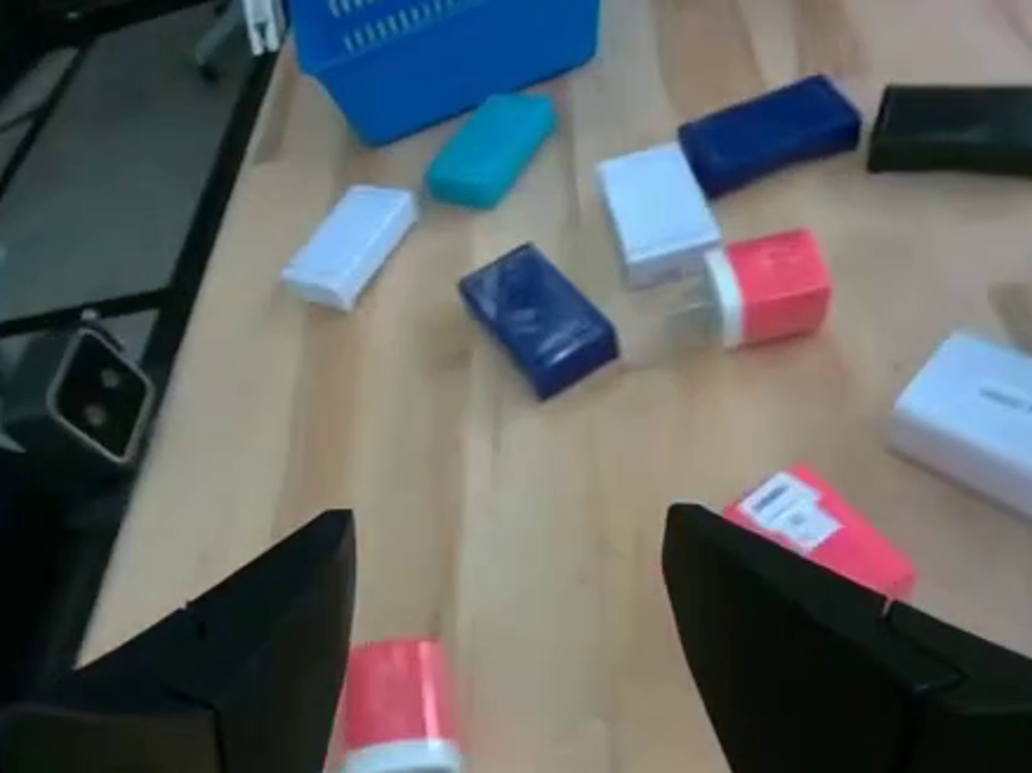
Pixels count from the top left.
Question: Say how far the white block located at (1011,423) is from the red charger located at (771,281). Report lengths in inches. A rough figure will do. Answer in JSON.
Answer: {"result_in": 3}

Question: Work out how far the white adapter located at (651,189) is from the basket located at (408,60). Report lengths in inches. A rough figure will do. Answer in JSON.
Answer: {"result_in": 5}

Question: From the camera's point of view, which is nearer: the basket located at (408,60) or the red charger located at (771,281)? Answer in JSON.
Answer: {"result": "red charger"}

